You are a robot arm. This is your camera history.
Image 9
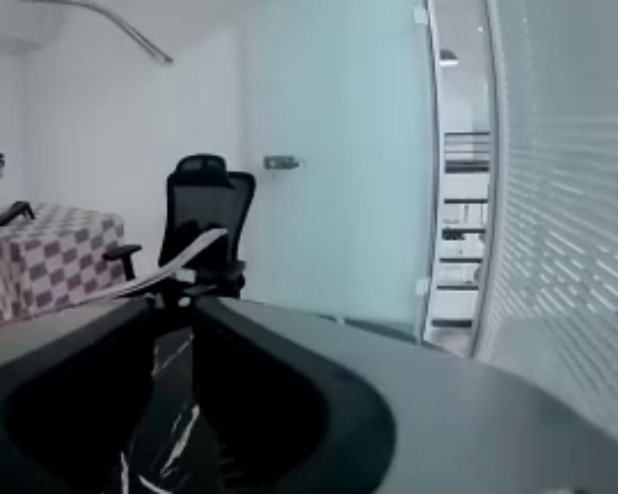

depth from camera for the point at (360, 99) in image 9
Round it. 6 ft
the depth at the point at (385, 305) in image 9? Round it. 7 ft
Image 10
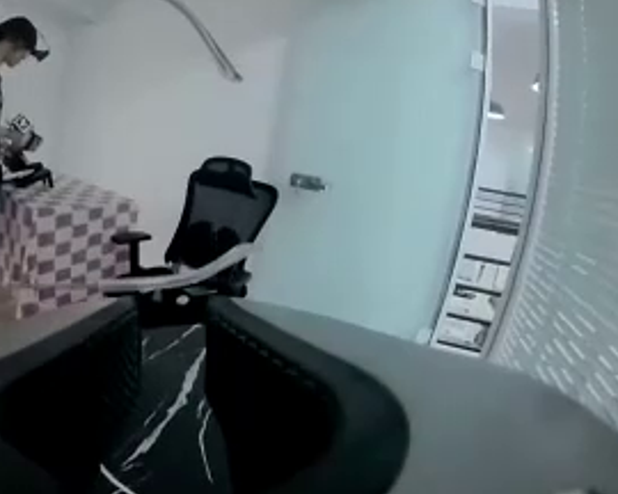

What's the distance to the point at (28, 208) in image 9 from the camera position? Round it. 5 ft
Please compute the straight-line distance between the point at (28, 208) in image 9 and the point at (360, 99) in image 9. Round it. 6 ft
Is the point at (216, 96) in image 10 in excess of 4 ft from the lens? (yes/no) Yes
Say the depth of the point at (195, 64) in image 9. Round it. 6 ft
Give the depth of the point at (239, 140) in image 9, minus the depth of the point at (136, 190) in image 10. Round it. -1 ft
